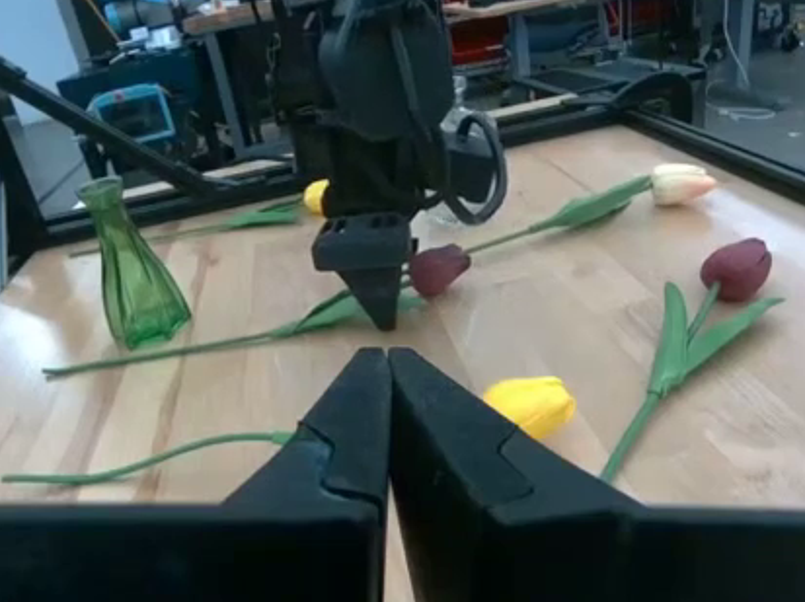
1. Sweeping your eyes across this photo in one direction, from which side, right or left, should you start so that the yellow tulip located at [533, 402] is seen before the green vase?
Right.
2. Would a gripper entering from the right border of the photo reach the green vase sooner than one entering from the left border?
No.
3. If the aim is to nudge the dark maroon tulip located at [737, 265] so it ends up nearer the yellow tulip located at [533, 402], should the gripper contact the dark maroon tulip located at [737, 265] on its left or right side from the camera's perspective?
Right.
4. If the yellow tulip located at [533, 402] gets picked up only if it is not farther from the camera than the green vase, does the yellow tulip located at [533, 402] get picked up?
Yes.
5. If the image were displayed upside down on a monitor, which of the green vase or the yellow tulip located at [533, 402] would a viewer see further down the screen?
The green vase.
